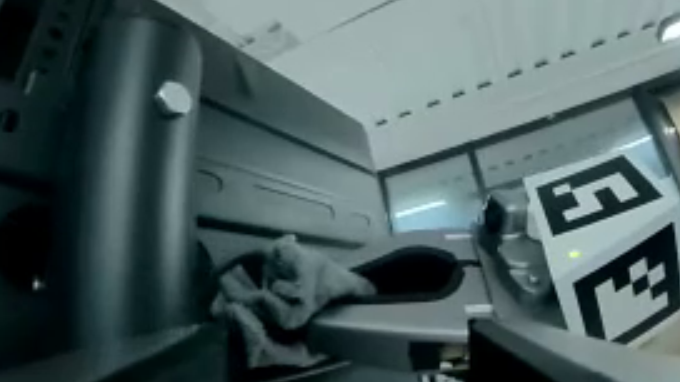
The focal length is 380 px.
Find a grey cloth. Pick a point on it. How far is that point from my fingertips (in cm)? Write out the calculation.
Where the fingertips would meet: pixel (374, 318), depth ≈ 11.0 cm
Grey cloth: pixel (278, 288), depth ≈ 17.1 cm
Forward = object depth − fingertip depth = 17.1 − 11.0 = 6.1 cm
Right of the fingertips ≈ -4.1 cm
Down from the fingertips ≈ 1.4 cm
Straight-line distance = √(forward² + right² + down²) = √(6.1² + (-4.1)² + 1.4²) = 7.5 cm
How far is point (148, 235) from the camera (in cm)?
11.0
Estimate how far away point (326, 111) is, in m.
0.565
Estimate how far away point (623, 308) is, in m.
0.133
